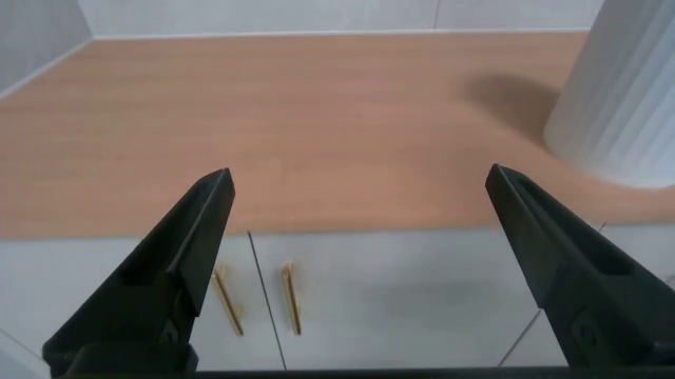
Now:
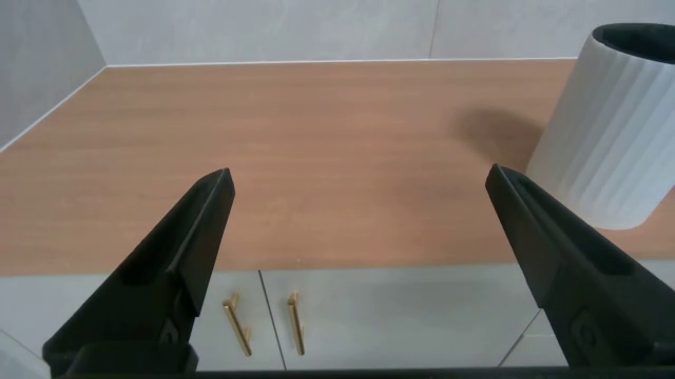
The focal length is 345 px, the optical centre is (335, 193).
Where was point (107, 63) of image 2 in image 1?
[93, 34]
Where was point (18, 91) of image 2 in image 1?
out of view
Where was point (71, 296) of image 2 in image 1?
[39, 263]
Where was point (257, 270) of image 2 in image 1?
[247, 231]
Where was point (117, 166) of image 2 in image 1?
[98, 130]
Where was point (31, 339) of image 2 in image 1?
[1, 316]
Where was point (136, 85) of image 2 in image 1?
[124, 55]
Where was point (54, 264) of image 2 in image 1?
[18, 226]
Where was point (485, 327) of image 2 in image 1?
[498, 306]
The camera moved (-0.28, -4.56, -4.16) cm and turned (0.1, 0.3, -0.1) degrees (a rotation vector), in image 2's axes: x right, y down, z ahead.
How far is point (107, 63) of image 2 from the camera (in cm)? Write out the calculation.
Same point in image 1: (93, 34)
Lens distortion: small
With the camera's turn undone = (93, 34) rotated by (-0.1, -0.3, 0.1) degrees = (91, 34)
Shift in y = 34 − 63 = -29 px
Pixels from centre = 34 − 193 = -159 px
Depth = (focal length × move down − pixels from centre × move ahead) ÷ shift = (345 × (-4.56) − (-159) × (-4.16)) ÷ (-29) = (-1573.2 − 661.44) ÷ (-29) = -2234.64 ÷ (-29) = 77.1 cm
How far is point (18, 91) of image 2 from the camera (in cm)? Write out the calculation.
Same point in image 1: out of view, so can't triangulate
Depth ≈ 57.6 cm
